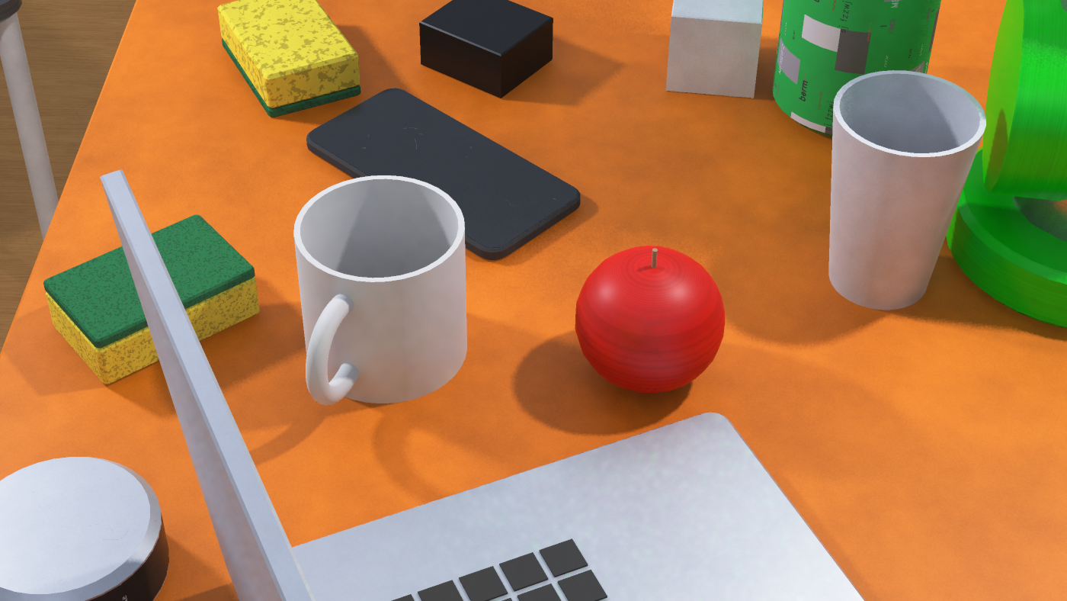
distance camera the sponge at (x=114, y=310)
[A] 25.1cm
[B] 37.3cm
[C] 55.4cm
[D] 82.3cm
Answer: D
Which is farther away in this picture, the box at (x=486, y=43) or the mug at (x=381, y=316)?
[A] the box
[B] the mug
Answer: A
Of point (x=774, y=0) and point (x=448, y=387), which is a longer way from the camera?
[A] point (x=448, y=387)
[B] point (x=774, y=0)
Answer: B
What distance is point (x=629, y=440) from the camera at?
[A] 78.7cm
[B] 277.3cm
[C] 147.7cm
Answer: A
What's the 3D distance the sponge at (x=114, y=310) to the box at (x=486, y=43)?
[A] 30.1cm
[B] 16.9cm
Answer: A
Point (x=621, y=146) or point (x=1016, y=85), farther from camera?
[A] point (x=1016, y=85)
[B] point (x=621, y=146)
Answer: B
